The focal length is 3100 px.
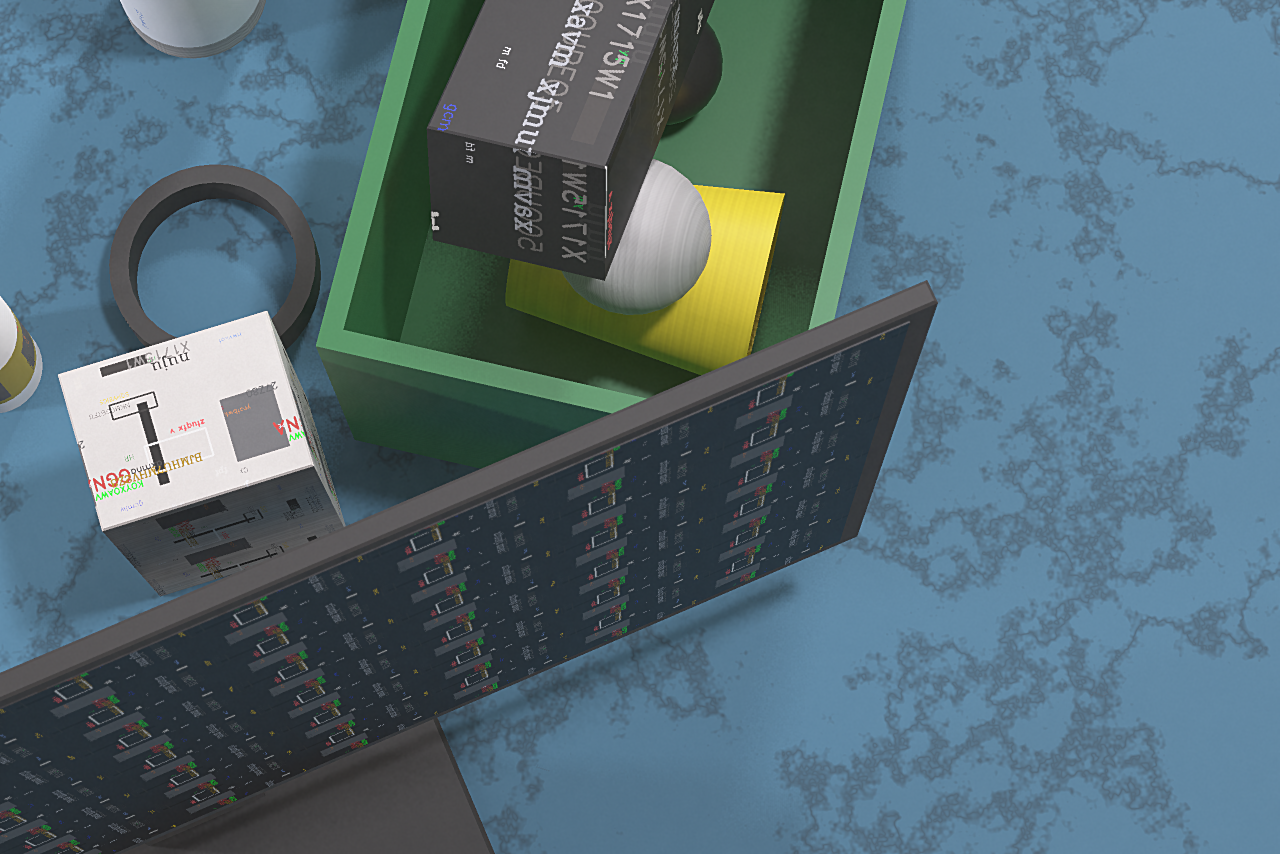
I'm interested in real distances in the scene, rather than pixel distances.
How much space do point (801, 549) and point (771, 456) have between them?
8.67 inches

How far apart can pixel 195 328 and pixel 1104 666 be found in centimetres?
44.0

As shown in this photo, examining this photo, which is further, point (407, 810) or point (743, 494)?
point (407, 810)

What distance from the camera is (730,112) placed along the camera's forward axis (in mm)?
1440

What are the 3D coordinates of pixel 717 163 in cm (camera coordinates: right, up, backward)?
(3.6, 12.2, -143.4)

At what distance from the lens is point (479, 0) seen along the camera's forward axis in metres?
1.424

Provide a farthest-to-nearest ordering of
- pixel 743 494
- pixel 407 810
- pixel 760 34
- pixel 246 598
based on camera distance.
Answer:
pixel 760 34 > pixel 407 810 > pixel 743 494 > pixel 246 598

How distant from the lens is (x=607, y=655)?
4.547 ft

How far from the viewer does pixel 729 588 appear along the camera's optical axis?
50.98 inches

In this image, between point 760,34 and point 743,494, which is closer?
point 743,494

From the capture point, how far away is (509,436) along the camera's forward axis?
4.343ft

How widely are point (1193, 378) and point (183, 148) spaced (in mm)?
477

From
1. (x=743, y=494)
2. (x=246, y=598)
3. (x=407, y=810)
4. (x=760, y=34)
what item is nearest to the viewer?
(x=246, y=598)

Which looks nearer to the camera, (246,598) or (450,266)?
(246,598)

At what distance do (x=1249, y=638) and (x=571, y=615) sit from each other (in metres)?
0.356

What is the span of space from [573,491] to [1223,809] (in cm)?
50.2

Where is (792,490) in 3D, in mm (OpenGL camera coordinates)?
(56, -23, -1141)

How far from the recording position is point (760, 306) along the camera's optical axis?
141.5 cm

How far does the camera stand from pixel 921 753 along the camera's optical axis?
1376mm

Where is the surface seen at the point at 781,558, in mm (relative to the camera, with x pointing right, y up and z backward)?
(58, -54, -1278)

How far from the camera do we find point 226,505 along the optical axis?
1267mm

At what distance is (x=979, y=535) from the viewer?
139.8cm

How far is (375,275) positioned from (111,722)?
33.0cm
